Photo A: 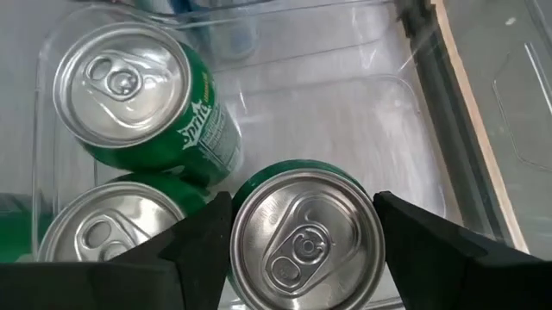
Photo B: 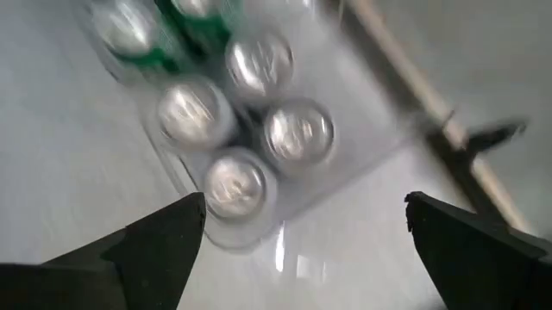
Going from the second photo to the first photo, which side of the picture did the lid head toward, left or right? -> left
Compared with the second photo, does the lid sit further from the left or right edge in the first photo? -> right
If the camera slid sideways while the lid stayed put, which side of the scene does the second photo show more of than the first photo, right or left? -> left
